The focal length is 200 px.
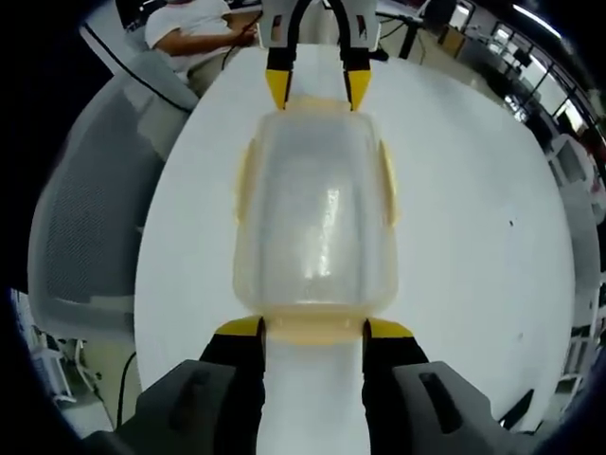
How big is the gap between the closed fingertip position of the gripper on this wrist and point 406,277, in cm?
11.2

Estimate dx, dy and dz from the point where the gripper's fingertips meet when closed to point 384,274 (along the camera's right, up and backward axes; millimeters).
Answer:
(61, 12, -58)

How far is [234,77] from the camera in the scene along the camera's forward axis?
0.304 meters

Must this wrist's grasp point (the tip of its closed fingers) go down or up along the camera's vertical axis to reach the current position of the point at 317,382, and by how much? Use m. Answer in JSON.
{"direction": "down", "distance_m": 0.097}

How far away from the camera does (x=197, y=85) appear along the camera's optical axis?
54.0 centimetres

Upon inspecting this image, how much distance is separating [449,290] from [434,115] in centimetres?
31.2

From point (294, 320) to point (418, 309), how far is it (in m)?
0.150

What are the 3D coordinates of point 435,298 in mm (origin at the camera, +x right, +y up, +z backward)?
(140, -76, -187)

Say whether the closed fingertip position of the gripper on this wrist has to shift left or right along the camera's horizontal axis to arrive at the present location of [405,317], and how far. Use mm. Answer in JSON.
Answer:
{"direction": "right", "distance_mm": 88}

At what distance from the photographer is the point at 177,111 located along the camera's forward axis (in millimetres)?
254

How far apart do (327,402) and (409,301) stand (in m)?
0.140

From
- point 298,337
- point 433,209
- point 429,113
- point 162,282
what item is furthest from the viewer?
point 429,113

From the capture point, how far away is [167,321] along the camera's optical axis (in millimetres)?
171

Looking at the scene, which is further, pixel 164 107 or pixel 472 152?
pixel 472 152

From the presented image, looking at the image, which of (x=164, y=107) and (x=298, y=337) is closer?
(x=298, y=337)

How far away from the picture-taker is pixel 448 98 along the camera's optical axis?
0.315 m

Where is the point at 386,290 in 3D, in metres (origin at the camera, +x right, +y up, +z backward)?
(0.075, -0.059, -0.184)

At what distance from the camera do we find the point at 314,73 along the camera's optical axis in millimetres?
304

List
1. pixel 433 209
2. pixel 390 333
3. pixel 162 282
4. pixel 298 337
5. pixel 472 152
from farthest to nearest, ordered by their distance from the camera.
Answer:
1. pixel 472 152
2. pixel 433 209
3. pixel 162 282
4. pixel 298 337
5. pixel 390 333

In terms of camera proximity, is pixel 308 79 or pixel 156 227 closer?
pixel 156 227

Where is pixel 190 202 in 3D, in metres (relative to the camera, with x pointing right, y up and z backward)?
(-0.150, 0.035, -0.216)

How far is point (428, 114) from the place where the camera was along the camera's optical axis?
0.280m

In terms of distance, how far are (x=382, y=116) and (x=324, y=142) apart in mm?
139

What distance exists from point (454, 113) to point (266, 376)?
0.553 m

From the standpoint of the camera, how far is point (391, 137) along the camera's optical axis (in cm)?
25.2

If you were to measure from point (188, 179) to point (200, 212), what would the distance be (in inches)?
2.28

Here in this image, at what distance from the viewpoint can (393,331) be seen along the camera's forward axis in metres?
0.086
